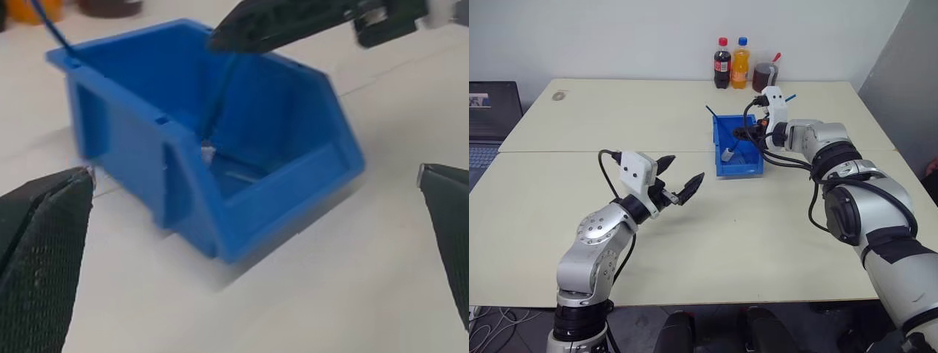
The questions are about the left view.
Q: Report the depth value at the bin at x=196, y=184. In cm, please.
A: Estimated at 25.1 cm.
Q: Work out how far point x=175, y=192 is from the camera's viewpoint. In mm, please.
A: 285 mm from the camera.
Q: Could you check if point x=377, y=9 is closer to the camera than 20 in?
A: yes
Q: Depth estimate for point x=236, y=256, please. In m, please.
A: I'd say 0.255 m.
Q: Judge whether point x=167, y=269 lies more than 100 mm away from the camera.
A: yes
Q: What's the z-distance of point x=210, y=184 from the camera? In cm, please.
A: Roughly 25.4 cm from the viewpoint.
